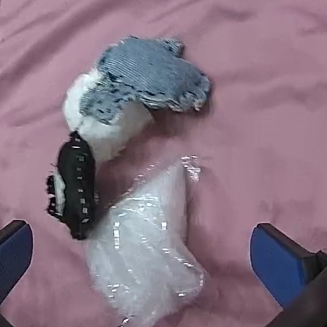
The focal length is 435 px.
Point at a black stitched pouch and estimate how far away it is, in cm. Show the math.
Location: (76, 191)
Opposite edges: (69, 135), (74, 238)
Apparent size = sqrt((74 - 69)^2 + (238 - 135)^2) = 103 px
Actual size ≈ 5.3 cm
Distance = focal length * actual size / apparent size = 435 * 5.3 / 103 = 22.4 cm
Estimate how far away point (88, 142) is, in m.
0.223
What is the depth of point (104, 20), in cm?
29.8
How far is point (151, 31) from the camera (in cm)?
26.6
